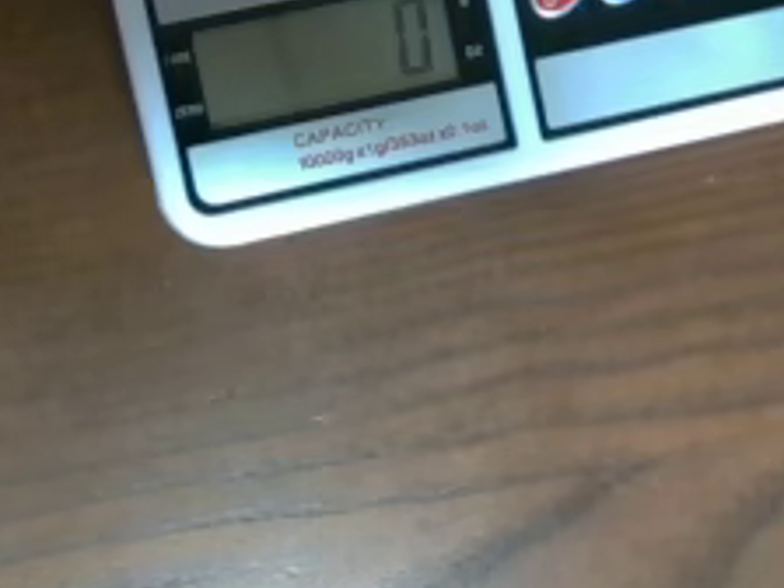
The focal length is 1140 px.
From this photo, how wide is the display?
19 millimeters
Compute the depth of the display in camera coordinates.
227 millimeters
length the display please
51 millimeters
